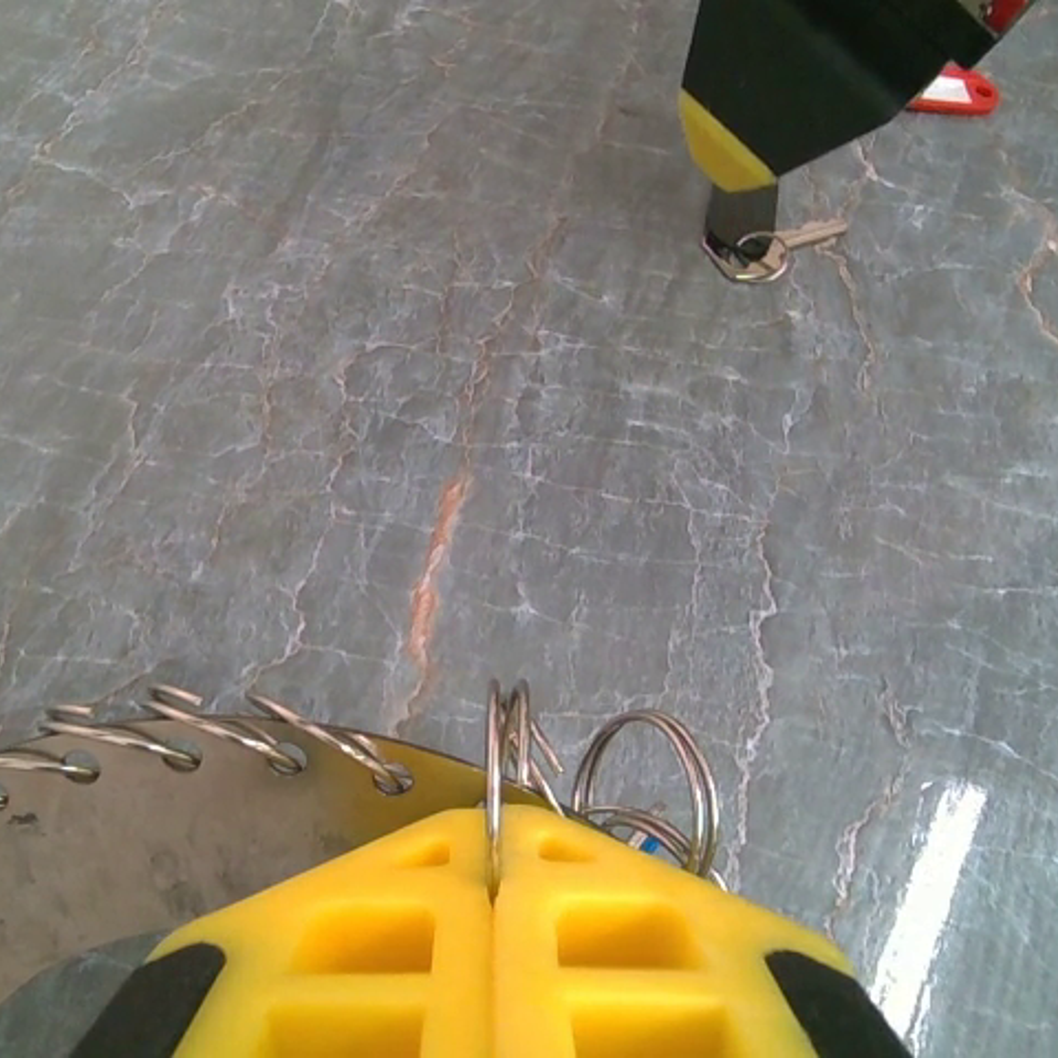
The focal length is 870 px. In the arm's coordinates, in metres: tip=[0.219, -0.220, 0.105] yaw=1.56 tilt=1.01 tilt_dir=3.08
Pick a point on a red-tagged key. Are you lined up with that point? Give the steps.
Red-tagged key: pixel (959, 93)
Spot straight below the gripper: (458, 951)
Offset right in the image ~ 0.189 m
Offset up in the image ~ 0.300 m
Image right, in the arm's axes = (cos(yaw), sin(yaw)) = (cos(1.56), sin(1.56)) = (0.011, 1.000)
Image up, in the arm's axes = (-sin(yaw), cos(yaw)) = (-1.000, 0.011)
Move = offset right * image right + offset up * image up = 0.189 * (0.011, 1.000) + 0.300 * (-1.000, 0.011) = (-0.298, 0.192) m
Target = tip + move = (0.219, -0.220) + (-0.298, 0.192) = (-0.079, -0.028) m
Distance to move = sqrt((-0.298)**2 + 0.192**2) = 0.354 m
Lined up (within 0.02 m)? 0.354 >= 0.02, so no
